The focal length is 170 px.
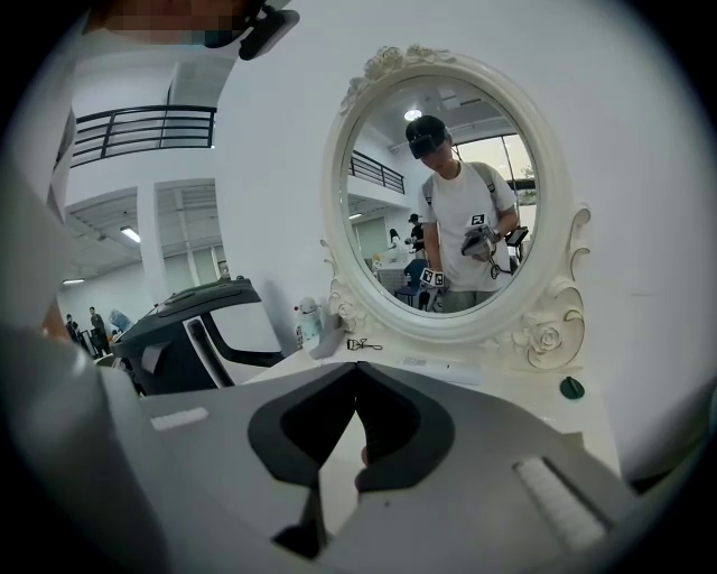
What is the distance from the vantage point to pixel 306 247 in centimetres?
58.6

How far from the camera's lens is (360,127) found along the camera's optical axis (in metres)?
0.365

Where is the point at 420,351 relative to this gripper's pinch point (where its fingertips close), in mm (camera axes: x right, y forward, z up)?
(166, 292, -120)

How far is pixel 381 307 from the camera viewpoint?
0.437m

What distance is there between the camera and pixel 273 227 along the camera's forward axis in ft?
2.263

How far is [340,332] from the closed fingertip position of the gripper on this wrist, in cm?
43.0

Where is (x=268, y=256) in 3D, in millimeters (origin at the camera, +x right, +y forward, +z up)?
(-459, 800, 139)

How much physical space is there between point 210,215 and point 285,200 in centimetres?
343.7

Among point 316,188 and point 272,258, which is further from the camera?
point 272,258

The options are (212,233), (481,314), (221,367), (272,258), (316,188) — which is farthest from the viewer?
(212,233)

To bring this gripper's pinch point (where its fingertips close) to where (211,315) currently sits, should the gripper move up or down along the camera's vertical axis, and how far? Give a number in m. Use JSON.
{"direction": "down", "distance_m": 0.074}

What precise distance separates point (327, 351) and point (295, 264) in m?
0.380

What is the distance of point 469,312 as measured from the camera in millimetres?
333

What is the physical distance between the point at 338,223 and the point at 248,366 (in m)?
0.705

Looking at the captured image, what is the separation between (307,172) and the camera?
1.558ft

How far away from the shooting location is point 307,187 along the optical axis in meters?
0.495

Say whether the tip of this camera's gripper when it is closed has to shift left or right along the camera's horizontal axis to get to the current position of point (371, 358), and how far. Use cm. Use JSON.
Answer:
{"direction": "right", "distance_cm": 4.2}

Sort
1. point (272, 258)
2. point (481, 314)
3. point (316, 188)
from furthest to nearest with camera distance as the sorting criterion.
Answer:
point (272, 258) → point (316, 188) → point (481, 314)

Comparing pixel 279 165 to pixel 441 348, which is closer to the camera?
pixel 441 348

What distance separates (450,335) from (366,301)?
0.228 m

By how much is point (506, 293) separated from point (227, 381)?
0.975 m

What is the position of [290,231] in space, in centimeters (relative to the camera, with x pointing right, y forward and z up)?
(-26.3, 61.8, 20.2)

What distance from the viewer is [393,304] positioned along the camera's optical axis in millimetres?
446

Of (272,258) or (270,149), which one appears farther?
(272,258)

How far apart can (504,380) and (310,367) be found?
1.854ft

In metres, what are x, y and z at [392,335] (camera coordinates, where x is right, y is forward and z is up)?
(0.094, 0.447, -0.144)

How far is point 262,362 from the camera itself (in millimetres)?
692
